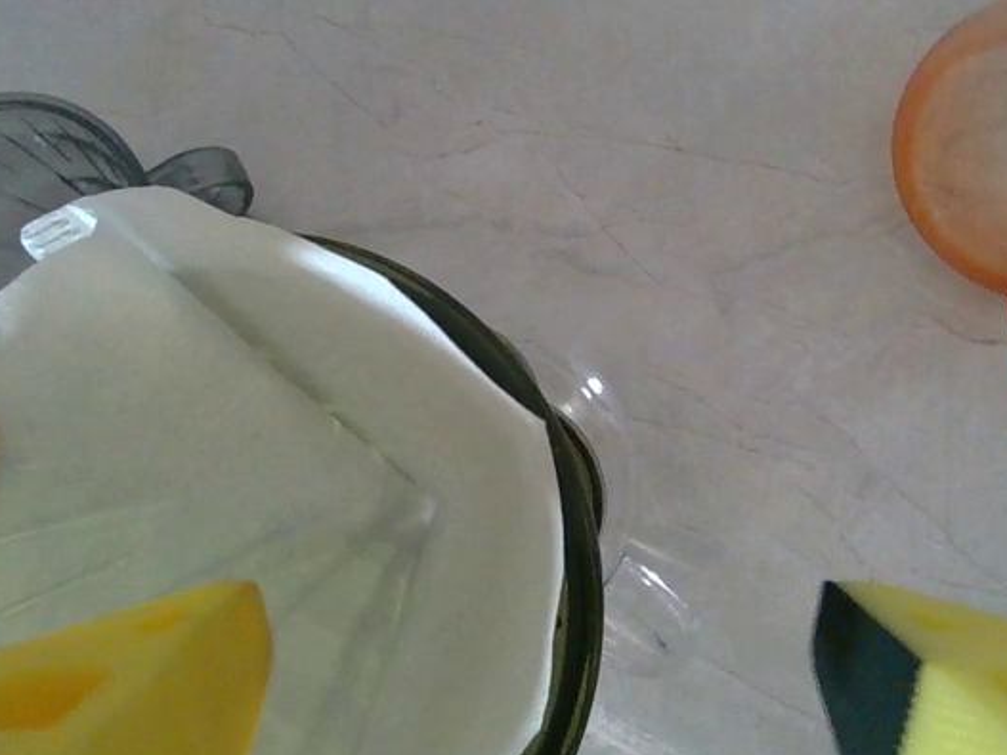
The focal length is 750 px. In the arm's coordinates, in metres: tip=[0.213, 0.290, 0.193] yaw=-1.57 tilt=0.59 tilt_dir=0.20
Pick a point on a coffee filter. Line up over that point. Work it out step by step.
Coffee filter: at (216, 431)
Going straight down, the gripper lands at: (607, 491)
Offset right in the image ≈ -0.056 m
Offset up in the image ≈ 0.024 m
Image right, in the arm's axes = (cos(yaw), sin(yaw)) = (cos(-1.57), sin(-1.57)) = (0.001, -1.000)
Image up, in the arm's axes = (-sin(yaw), cos(yaw)) = (1.000, 0.001)
Move = offset right * image right + offset up * image up = -0.056 * (0.001, -1.000) + 0.024 * (1.000, 0.001) = (0.024, 0.056) m
New position = tip + move = (0.213, 0.290) + (0.024, 0.056) = (0.237, 0.346) m
Distance to move = sqrt(0.024^2 + 0.056^2) = 0.061 m
Lined up already (within 0.02 m)? 0.061 >= 0.02, so no
